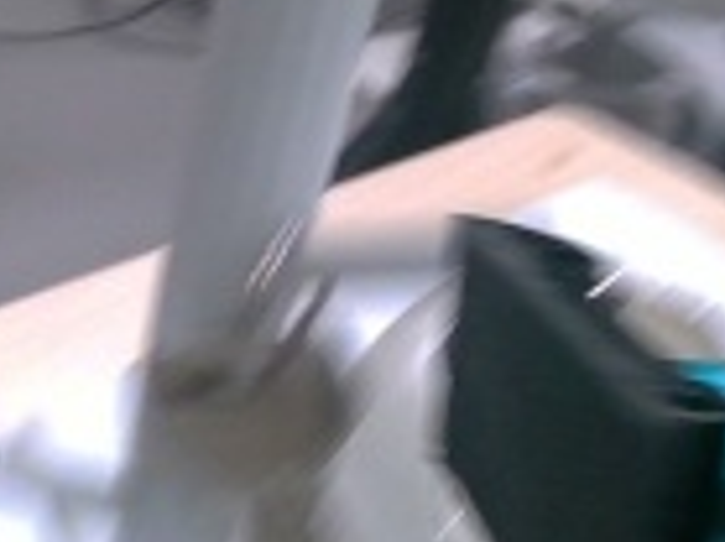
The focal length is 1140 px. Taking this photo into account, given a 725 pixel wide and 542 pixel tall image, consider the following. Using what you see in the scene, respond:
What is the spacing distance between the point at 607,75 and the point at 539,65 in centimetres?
13.6

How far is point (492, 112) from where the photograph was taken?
5.136ft

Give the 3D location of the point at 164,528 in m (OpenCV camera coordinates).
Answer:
(-0.033, 0.043, 0.184)

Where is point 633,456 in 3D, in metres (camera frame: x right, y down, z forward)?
(0.019, 0.013, 0.086)

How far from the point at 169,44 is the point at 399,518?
205.1 centimetres

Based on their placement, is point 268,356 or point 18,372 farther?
point 18,372

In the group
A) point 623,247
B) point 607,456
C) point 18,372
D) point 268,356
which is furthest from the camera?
point 623,247

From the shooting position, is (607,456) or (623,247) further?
(623,247)

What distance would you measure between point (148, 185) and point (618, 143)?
117.1 centimetres

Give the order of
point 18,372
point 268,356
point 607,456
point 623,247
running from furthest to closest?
point 623,247
point 18,372
point 268,356
point 607,456

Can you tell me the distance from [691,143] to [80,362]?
1.81 meters

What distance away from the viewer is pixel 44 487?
35.5 cm

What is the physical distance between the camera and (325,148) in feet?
0.51

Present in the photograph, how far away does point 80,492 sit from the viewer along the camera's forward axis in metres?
0.36

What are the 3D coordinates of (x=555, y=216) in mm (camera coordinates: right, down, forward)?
(93, -27, 612)

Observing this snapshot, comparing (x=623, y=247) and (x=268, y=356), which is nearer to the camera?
(x=268, y=356)

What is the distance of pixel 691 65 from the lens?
2.08 metres

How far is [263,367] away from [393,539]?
0.403ft

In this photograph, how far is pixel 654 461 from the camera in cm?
8.4

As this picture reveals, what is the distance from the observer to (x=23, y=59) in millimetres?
2007

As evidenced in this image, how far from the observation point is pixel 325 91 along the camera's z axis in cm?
15.0

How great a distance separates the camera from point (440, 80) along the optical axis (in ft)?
4.92

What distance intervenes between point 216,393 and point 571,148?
56.2cm
